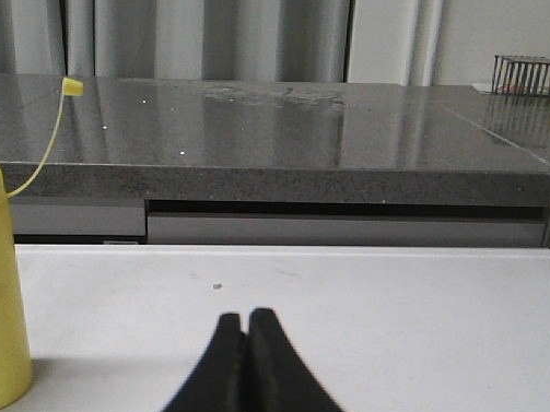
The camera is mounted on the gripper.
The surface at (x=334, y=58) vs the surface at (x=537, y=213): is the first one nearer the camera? no
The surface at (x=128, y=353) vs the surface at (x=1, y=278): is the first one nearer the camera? no
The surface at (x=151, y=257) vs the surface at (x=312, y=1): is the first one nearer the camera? yes
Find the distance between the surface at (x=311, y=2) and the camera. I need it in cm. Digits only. 117.2
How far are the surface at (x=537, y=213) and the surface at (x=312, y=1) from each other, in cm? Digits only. 72.4
